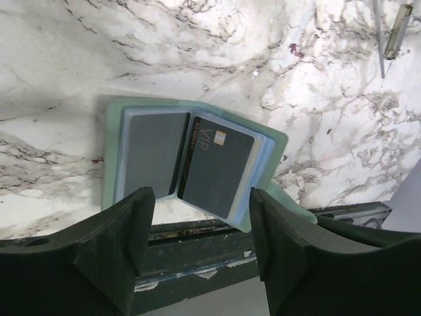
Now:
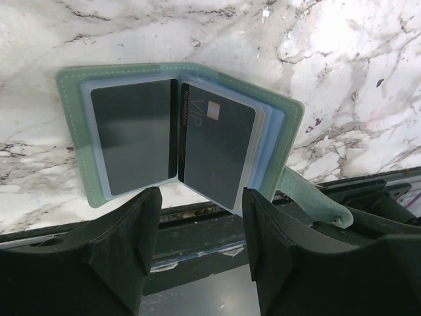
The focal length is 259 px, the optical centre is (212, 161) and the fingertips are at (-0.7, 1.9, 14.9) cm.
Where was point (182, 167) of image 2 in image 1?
[183, 185]
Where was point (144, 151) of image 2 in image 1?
[154, 168]
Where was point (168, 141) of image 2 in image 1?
[175, 162]
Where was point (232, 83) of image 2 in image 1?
[235, 118]
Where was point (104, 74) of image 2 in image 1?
[141, 104]
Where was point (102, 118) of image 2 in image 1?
[133, 138]
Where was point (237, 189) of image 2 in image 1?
[232, 202]
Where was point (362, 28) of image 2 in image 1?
[317, 91]
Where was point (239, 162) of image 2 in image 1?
[236, 179]
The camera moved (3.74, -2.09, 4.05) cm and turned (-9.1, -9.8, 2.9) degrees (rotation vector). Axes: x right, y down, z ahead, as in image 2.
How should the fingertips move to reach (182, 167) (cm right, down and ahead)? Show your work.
Same point in image 1: (183, 185)
Lens distortion: small
Corrected for the turn = (183, 185) rotated by (9.1, 9.8, -2.9) degrees = (228, 144)
Shift in x = 228 − 182 = 46 px
Pixels from centre = 228 − 212 = 16 px
Depth = (focal length × move right − pixels from centre × move ahead) / shift = (259 × 3.74 − 16 × 4.05) / 46 = (968.66 − 64.8) / 46 = 903.86 / 46 = 19.6 cm
Right of the camera = (x − centre x) × depth / focal length = (182 − 212) × 19.6 / 259 = -2.3 cm
Down from the camera = (y − centre y) × depth / focal length = (167 − 161) × 19.6 / 259 = 0.5 cm
From the fingertips = (right, down, depth) − fingertips = (-2.3, 0.5, 19.6) − (-0.7, 1.9, 14.9) = (-1.6, -1.4, 4.7) cm
Between the fingers? no
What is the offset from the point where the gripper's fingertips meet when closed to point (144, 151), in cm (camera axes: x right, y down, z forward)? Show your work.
Same point in image 1: (154, 168)
Lens distortion: small
Corrected for the turn = (154, 168) rotated by (9.1, 9.8, -2.9) degrees = (198, 129)
Shift in x = 198 − 144 = 54 px
Pixels from centre = 198 − 212 = -14 px
Depth = (focal length × move right − pixels from centre × move ahead) / shift = (259 × 3.74 − (-14) × 4.05) / 54 = (968.66 − (-56.7)) / 54 = 1025.36 / 54 = 19.0 cm
Right of the camera = (x − centre x) × depth / focal length = (144 − 212) × 19.0 / 259 = -5.0 cm
Down from the camera = (y − centre y) × depth / focal length = (151 − 161) × 19.0 / 259 = -0.7 cm
From the fingertips = (right, down, depth) − fingertips = (-5.0, -0.7, 19.0) − (-0.7, 1.9, 14.9) = (-4.3, -2.6, 4.1) cm
Between the fingers? no
